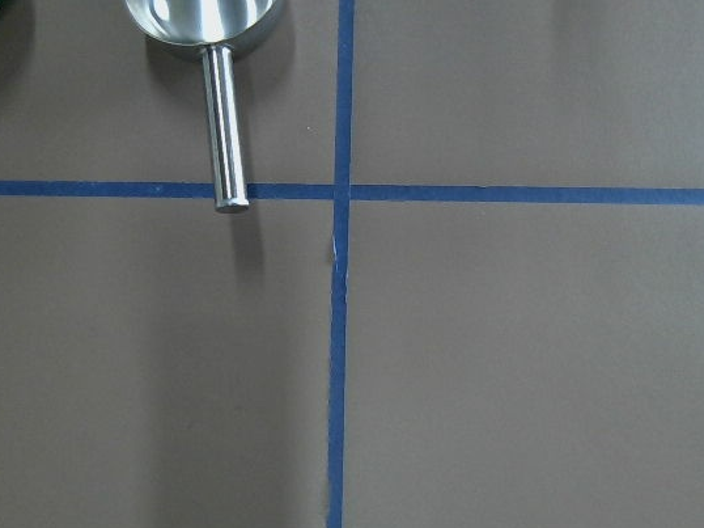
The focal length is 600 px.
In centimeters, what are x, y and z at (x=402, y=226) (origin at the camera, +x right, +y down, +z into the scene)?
(3.2, -2.4, 38.7)

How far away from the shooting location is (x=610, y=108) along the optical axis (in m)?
0.385

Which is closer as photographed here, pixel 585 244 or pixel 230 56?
pixel 230 56

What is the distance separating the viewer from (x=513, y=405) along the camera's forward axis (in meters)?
0.381

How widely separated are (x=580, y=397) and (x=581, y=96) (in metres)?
0.192

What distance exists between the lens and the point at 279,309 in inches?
15.30

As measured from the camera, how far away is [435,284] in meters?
0.385

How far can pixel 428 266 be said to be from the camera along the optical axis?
38.6 centimetres

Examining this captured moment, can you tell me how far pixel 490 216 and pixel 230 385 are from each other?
0.198 metres

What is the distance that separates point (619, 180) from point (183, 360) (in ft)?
0.989

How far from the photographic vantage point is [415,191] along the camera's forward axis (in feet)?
1.271

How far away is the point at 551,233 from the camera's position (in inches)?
15.10

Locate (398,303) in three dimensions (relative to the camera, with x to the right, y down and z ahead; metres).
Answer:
(0.030, 0.025, 0.386)

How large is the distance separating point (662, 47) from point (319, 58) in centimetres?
22.1

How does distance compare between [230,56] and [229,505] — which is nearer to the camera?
[230,56]

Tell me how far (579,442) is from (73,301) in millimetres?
334

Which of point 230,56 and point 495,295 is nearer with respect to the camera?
point 230,56

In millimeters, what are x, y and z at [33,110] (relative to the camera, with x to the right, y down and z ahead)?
(-209, -100, 399)

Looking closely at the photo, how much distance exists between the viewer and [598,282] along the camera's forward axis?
0.381 metres

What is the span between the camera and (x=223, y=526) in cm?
38.5

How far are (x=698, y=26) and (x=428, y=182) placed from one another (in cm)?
20.1
